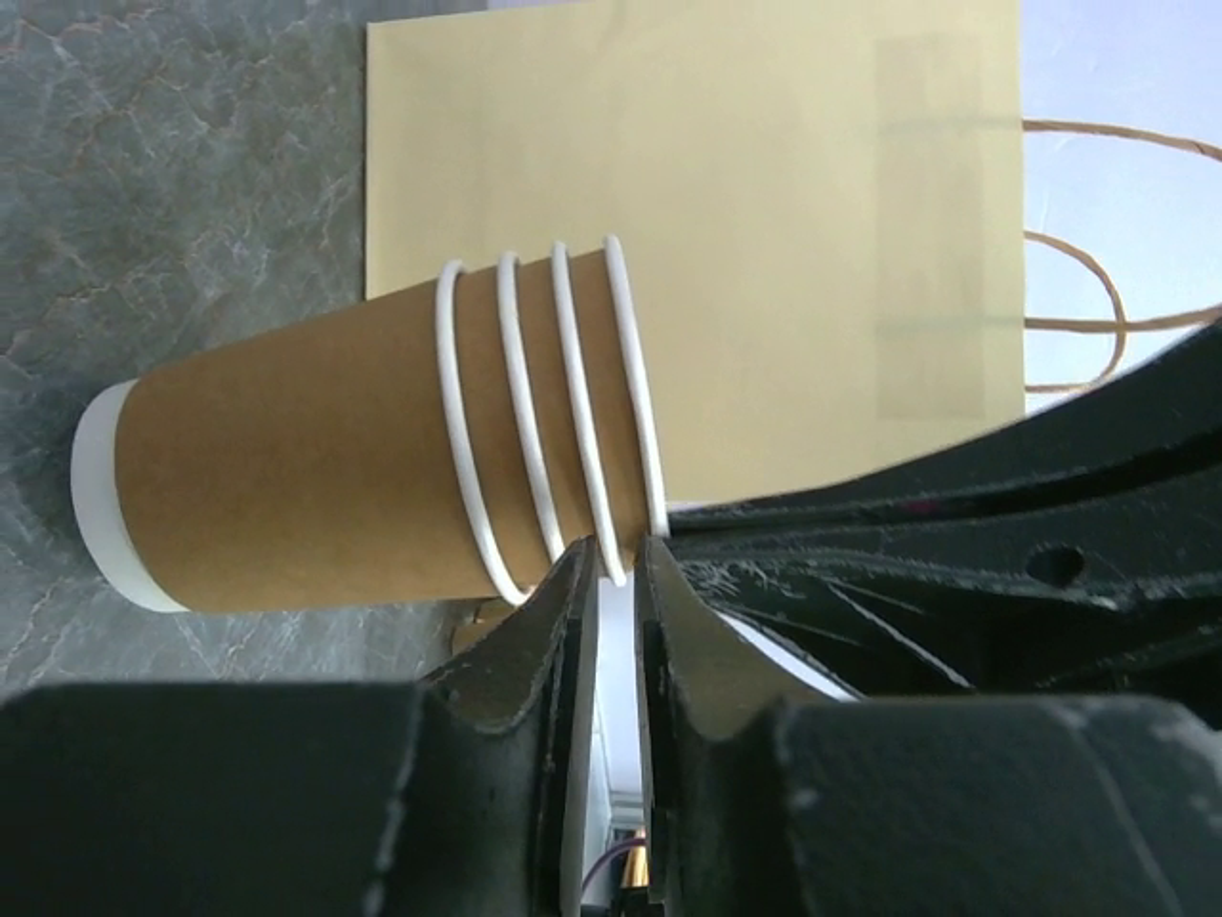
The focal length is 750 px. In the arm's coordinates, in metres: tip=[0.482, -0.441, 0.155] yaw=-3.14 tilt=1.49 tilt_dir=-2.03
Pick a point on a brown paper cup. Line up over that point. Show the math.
Brown paper cup: pixel (273, 469)
Where the gripper would land: (613, 554)
Error right in the picture ≈ 0.003 m
Error up in the picture ≈ 0.022 m
Picture right, in the arm's axes = (cos(yaw), sin(yaw)) = (cos(-3.14), sin(-3.14)) = (-1.000, -0.002)
Picture up, in the arm's axes = (-sin(yaw), cos(yaw)) = (0.002, -1.000)
Move = error right × picture right + error up × picture up = 0.003 × (-1.000, -0.002) + 0.022 × (0.002, -1.000) = (-0.003, -0.022) m
New position = tip + move = (0.482, -0.441) + (-0.003, -0.022) = (0.479, -0.463) m
Length of the move = √((-0.003)² + (-0.022)²) = 0.022 m
Lined up already (within 0.02 m)? 0.022 ≥ 0.02, so no
